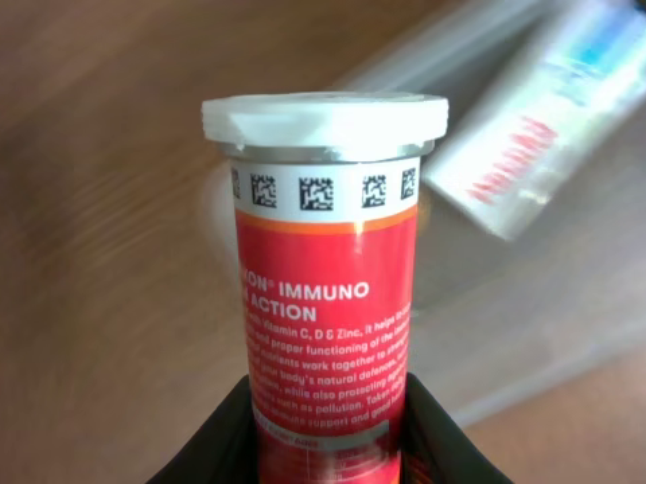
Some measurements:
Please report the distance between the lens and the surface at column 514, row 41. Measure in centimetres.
around 23.7 cm

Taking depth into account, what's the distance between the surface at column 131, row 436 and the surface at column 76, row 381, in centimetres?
around 5.5 cm

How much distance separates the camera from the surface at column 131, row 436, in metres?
around 0.307 m

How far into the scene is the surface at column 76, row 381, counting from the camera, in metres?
around 0.307 m

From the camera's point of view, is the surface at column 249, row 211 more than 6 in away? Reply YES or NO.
NO

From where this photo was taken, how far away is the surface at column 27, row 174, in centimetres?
around 28.6 cm

